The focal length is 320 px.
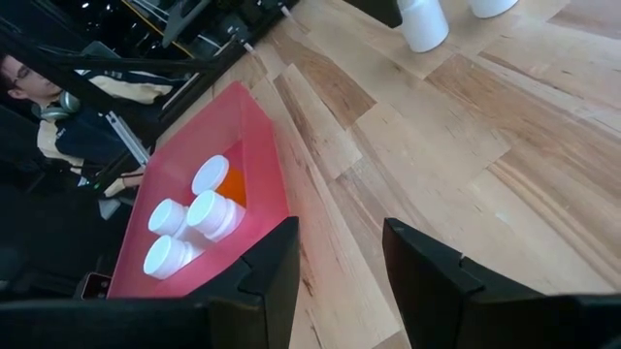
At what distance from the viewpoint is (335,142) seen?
331mm

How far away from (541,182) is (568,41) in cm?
12.1

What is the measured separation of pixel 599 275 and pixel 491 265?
47 mm

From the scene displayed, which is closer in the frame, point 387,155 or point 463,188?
point 463,188

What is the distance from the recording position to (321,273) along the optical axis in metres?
0.25

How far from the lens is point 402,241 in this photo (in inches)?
3.33

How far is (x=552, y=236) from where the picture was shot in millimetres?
171

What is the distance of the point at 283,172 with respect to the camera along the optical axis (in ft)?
1.18

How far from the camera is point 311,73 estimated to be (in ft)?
1.47

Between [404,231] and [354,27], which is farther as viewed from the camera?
[354,27]

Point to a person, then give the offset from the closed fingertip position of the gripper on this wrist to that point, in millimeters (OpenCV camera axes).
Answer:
[28, 82], offset (-1229, -406, 1206)

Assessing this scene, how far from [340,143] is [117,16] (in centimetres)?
367.9

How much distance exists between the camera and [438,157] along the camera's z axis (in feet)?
0.80

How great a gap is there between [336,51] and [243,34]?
352 millimetres

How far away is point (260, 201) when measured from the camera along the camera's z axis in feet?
0.88

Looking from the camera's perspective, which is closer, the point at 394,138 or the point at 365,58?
the point at 394,138

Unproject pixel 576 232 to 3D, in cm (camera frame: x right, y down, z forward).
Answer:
(14.0, 3.1, 16.6)

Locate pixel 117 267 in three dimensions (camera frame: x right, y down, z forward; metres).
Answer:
(-0.204, 0.096, 0.320)
